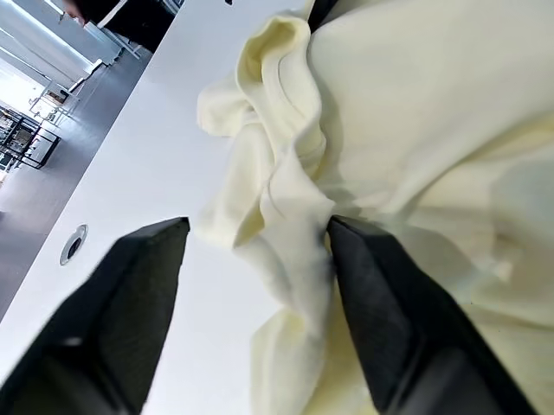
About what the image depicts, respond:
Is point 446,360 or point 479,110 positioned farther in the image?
point 479,110

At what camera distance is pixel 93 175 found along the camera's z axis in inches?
18.22

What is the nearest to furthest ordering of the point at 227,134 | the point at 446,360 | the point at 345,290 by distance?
the point at 446,360 < the point at 345,290 < the point at 227,134

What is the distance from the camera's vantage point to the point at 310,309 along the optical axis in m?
0.08

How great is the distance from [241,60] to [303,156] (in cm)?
10.1

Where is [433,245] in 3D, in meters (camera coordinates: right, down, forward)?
(0.057, 0.010, 0.094)

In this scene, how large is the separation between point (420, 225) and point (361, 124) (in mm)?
64

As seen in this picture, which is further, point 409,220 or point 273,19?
point 273,19

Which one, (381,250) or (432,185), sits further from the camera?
(432,185)

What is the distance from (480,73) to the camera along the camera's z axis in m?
0.11

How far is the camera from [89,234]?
35.6 centimetres

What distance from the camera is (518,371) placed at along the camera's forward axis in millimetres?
74

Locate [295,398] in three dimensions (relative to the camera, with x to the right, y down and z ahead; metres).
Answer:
(0.006, 0.054, 0.079)

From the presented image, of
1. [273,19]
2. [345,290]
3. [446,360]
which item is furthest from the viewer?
[273,19]

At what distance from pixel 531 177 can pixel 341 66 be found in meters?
0.11

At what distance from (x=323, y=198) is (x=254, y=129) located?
10.0 cm

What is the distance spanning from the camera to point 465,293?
0.282 ft

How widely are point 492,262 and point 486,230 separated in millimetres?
11

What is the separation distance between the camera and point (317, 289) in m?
0.09

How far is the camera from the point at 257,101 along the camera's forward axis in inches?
6.41

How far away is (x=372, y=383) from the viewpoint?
0.07m

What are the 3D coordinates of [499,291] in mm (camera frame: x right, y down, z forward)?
(70, 23, 82)

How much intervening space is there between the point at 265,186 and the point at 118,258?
0.07m
